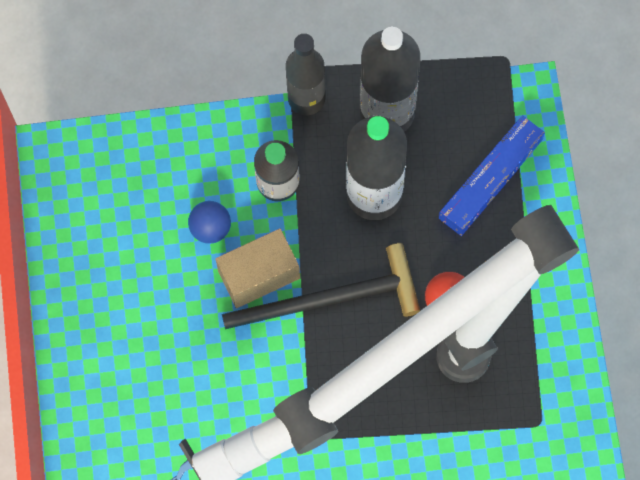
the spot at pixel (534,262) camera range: 2.6 m
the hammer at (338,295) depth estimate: 3.0 m
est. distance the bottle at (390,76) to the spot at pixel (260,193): 0.3 m
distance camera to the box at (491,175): 3.1 m
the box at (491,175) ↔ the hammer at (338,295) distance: 0.3 m
